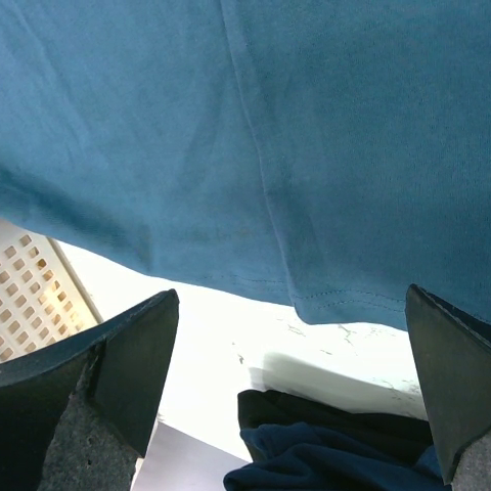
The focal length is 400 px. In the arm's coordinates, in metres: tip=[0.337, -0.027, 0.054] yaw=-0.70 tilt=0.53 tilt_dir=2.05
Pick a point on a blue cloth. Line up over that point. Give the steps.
Blue cloth: at (308, 457)
Spot straight below the gripper: (336, 236)
Error right in the image ~ 0.013 m (measured in the arm's xy plane; from this camera angle, the point appears left of the landing spot)
Error up in the image ~ -0.107 m
Image right, in the arm's axes = (cos(yaw), sin(yaw)) = (cos(-0.70), sin(-0.70)) = (0.765, -0.644)
Image up, in the arm's axes = (-sin(yaw), cos(yaw)) = (0.644, 0.765)
Move = error right * image right + error up * image up = 0.013 * (0.765, -0.644) + (-0.107) * (0.644, 0.765) = (-0.059, -0.090) m
Target = tip + move = (0.337, -0.027) + (-0.059, -0.090) = (0.278, -0.117) m
Distance to move = sqrt((-0.059)**2 + (-0.090)**2) = 0.108 m
Already lined up (within 0.02 m)? 0.108 >= 0.02, so no
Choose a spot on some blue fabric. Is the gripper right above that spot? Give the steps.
Blue fabric: at (317, 158)
Spot straight below the gripper: (336, 236)
Error right in the image ~ -0.011 m
Error up in the image ~ 0.035 m
Image right, in the arm's axes = (cos(yaw), sin(yaw)) = (cos(-0.70), sin(-0.70)) = (0.765, -0.644)
Image up, in the arm's axes = (-sin(yaw), cos(yaw)) = (0.644, 0.765)
Move = error right * image right + error up * image up = -0.011 * (0.765, -0.644) + 0.035 * (0.644, 0.765) = (0.014, 0.034) m
Target = tip + move = (0.337, -0.027) + (0.014, 0.034) = (0.351, 0.007) m
Distance to move = sqrt(0.014**2 + 0.034**2) = 0.037 m
Lined up (within 0.02 m)? 0.037 >= 0.02, so no
